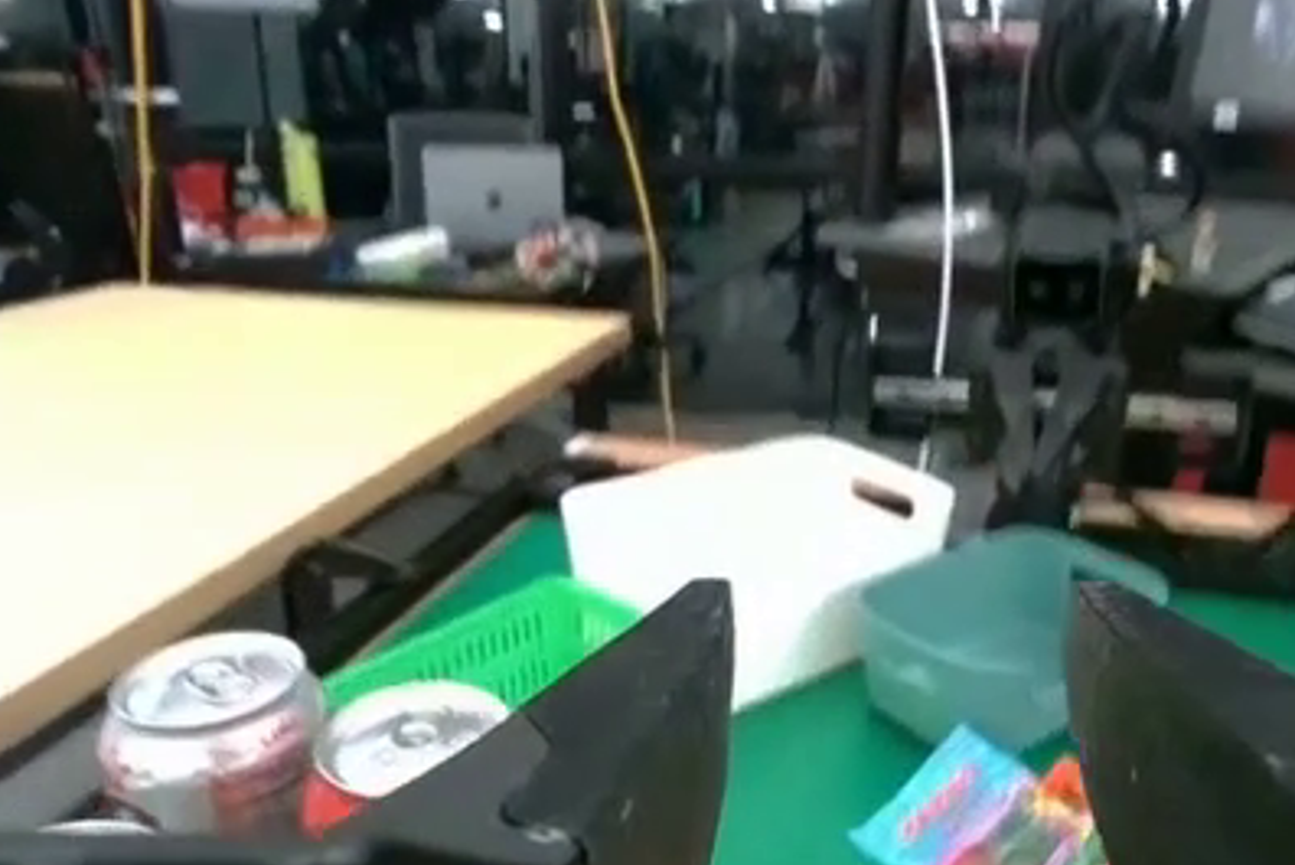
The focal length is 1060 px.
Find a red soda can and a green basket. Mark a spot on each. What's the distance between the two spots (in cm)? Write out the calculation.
Red soda can: pixel (409, 726), depth: about 30.8 cm
Green basket: pixel (510, 647), depth: about 52.1 cm
Gap across the image: about 3.0 cm
Depth gap = 52.1 - 30.8 = 21.3 cm
Total distance = sqrt(gap across the image^2 + depth gap^2) = sqrt(3.0^2 + 21.3^2) = 21.5 cm
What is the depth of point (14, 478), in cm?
75.0
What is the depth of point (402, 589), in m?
0.62
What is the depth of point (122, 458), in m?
0.80
